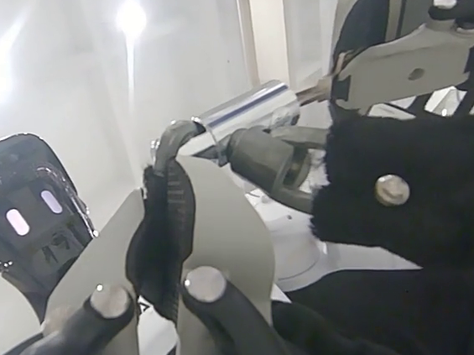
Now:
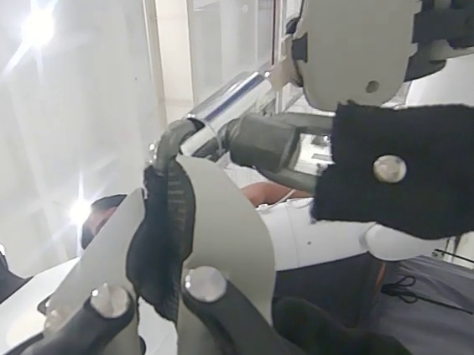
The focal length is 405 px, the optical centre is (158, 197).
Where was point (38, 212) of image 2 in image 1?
hidden
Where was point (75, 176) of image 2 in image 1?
hidden
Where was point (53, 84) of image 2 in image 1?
[146, 72]
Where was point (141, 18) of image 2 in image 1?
out of view
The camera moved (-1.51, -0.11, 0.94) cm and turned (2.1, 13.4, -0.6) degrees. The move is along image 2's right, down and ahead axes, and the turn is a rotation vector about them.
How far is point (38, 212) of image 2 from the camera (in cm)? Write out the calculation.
In image 1: hidden, so can't triangulate
Estimated depth ≈ 441.1 cm
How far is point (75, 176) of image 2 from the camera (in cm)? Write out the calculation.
In image 1: hidden, so can't triangulate
Estimated depth ≈ 465.3 cm
